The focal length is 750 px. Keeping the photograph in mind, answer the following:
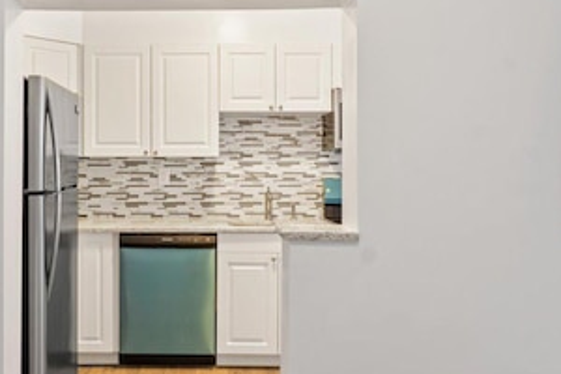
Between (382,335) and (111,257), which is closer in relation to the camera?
(382,335)

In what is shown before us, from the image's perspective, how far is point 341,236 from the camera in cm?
276

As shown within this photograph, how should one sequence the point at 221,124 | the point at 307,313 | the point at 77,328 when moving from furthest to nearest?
the point at 221,124, the point at 77,328, the point at 307,313

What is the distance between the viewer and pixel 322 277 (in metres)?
2.77

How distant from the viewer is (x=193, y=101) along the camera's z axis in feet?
16.4

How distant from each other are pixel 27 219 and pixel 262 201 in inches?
100.0

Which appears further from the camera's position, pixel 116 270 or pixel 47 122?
pixel 116 270

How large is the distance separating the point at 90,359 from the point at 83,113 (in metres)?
1.63

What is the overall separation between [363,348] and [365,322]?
95 millimetres

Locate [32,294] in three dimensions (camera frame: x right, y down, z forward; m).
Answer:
(-1.03, 0.45, 3.01)

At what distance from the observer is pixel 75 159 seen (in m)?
3.90

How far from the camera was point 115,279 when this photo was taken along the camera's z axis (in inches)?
185

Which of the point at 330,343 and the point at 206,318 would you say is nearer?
the point at 330,343

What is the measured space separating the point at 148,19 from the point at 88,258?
1.67 metres

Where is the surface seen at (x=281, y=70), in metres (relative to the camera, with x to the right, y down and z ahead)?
(0.00, -0.78, 5.03)

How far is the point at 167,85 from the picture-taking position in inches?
195

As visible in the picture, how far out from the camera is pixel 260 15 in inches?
199

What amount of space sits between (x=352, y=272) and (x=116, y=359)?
2511 millimetres

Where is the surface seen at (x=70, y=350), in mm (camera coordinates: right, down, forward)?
(-1079, 840, 3751)

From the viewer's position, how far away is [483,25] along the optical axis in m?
2.81

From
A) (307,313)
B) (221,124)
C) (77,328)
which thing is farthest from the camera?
(221,124)

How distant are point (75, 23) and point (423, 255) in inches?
121

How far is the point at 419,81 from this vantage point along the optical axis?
2789 mm
